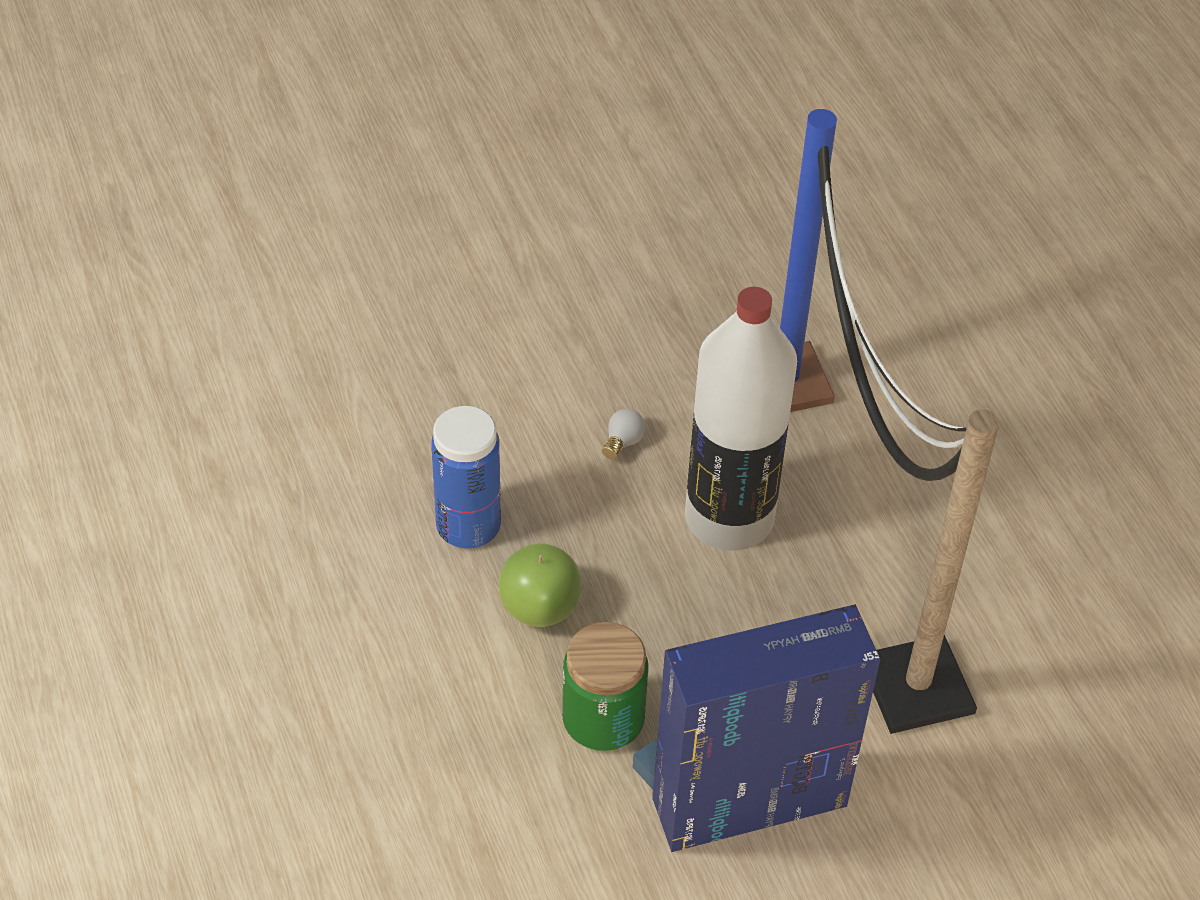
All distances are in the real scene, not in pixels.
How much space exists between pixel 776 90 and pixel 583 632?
2.810ft

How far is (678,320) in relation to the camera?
7.602ft

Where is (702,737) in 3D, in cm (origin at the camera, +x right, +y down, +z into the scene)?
(8.3, 23.2, 178.8)

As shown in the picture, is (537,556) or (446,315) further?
(446,315)

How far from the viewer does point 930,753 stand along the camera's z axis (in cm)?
199.9

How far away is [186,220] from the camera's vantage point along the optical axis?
94.09 inches

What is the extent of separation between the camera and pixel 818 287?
2.351m

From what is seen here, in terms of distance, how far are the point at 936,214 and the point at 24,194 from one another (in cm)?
99.5

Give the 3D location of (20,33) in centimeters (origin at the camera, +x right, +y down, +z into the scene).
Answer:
(-67.3, -48.4, 257.0)

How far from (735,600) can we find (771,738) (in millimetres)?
291

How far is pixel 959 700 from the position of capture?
2.017m

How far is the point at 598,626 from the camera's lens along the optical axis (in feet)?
6.387

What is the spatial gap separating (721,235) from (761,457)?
17.33 inches

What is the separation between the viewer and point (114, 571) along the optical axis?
6.894 feet

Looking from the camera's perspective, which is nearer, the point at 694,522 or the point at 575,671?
the point at 575,671

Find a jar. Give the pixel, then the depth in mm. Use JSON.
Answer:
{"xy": [466, 477], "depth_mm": 2034}

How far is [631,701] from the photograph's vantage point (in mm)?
1934

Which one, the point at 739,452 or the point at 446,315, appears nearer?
the point at 739,452
